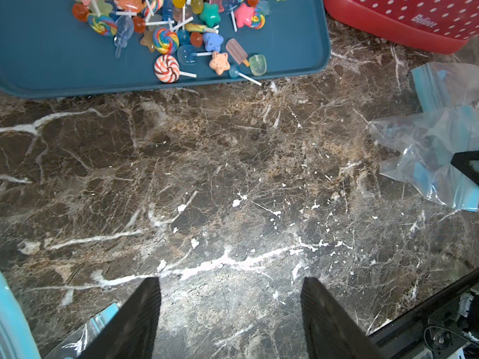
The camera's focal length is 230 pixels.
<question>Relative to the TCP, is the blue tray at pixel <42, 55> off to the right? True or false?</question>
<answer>false</answer>
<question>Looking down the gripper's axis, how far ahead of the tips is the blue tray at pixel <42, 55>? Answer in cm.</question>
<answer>17.1</answer>
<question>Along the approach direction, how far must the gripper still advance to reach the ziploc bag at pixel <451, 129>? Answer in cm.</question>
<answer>24.3</answer>
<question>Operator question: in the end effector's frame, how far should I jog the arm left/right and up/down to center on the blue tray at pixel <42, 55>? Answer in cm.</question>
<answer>left: 17.8, up: 7.7</answer>
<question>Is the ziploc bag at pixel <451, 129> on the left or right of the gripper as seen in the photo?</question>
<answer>right</answer>
